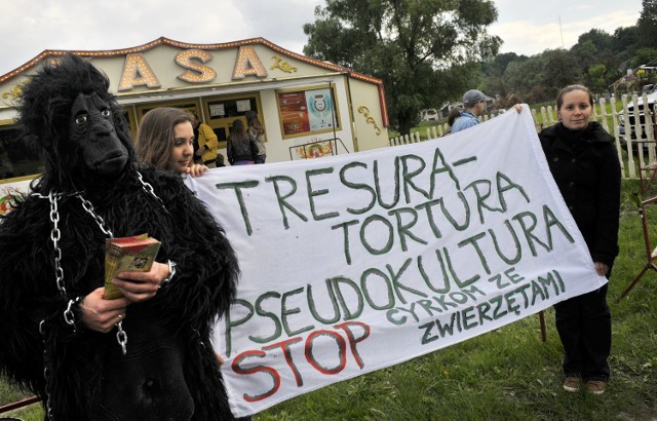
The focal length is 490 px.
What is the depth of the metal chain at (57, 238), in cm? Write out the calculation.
Opposite edges: (53, 192), (61, 295)
Actual size ≈ 28.5 cm
Size in pixels = sqrt((61 - 53)^2 + (295 - 192)^2) = 103 px
Depth = focal length * actual size / size in pixels = 490 * 28.5 / 103 = 135.6 cm
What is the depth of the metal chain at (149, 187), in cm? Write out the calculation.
Opposite edges: (137, 175), (163, 205)
Actual size ≈ 12.7 cm
Size in pixels = sqrt((163 - 137)^2 + (205 - 175)^2) = 40 px
Depth = focal length * actual size / size in pixels = 490 * 12.7 / 40 = 155.6 cm
